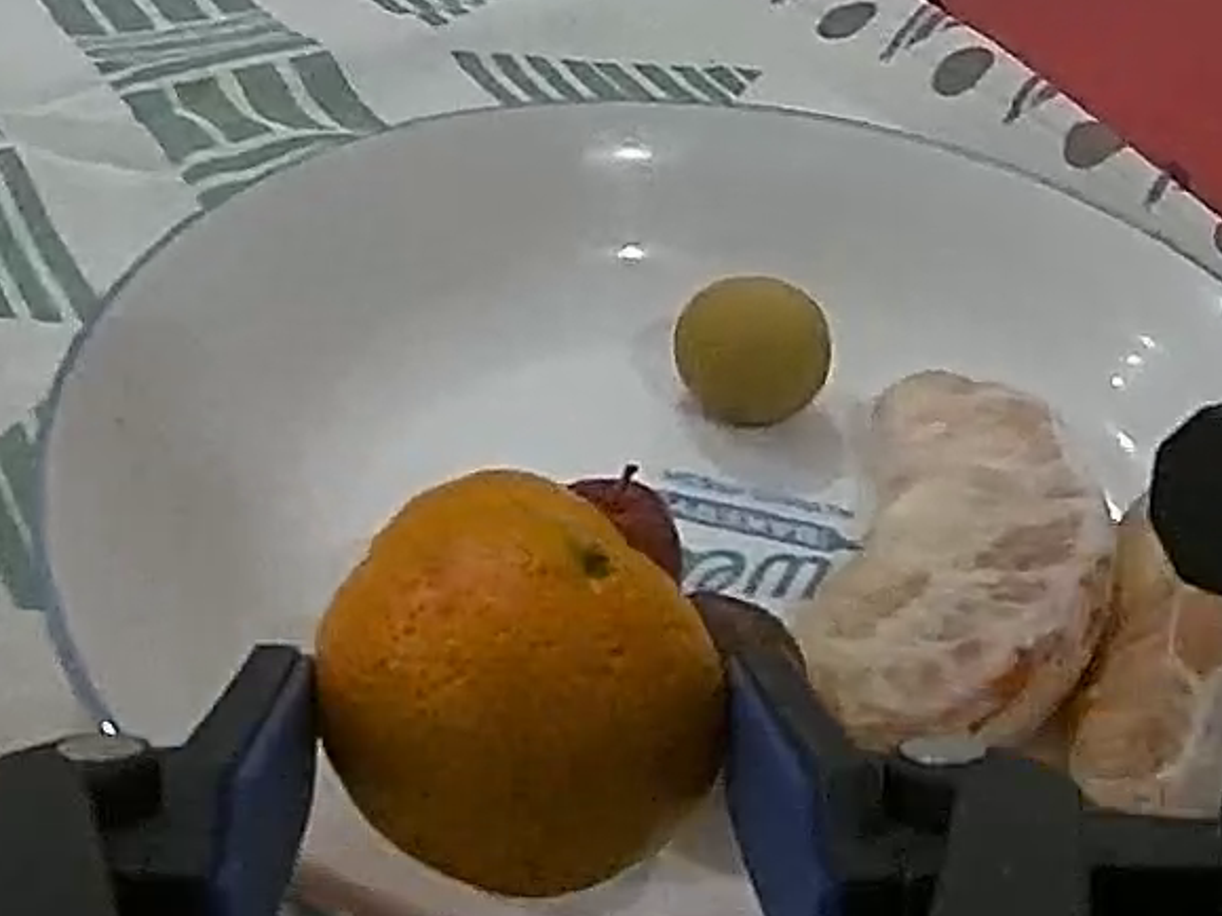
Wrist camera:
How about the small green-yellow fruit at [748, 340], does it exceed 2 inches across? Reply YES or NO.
NO.
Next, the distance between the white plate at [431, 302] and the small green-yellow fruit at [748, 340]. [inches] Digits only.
2.2
